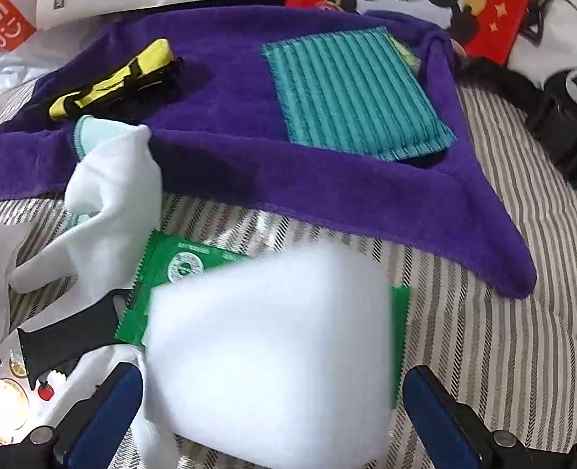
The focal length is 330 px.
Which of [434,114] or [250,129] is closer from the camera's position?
[434,114]

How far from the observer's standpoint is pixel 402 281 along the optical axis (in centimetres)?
14.9

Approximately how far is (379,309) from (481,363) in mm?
74

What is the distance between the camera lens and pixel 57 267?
135mm

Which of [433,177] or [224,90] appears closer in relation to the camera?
[433,177]

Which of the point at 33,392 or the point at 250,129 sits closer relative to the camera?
the point at 33,392

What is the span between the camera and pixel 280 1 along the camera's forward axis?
0.27m

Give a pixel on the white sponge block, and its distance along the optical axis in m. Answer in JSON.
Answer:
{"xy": [272, 355], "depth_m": 0.091}

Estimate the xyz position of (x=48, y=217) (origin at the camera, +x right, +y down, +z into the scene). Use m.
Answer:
(-0.159, -0.016, 0.180)

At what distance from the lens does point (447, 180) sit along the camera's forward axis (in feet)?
0.45

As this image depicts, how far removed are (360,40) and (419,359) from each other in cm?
20.0

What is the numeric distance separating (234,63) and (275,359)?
251 millimetres

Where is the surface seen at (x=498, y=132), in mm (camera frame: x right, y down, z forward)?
(170, -88, 222)

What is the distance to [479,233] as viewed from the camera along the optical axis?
0.14 meters

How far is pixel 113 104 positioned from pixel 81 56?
123mm

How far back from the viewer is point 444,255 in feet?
0.50

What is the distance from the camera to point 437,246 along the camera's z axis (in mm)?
153

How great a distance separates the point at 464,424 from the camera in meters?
0.07
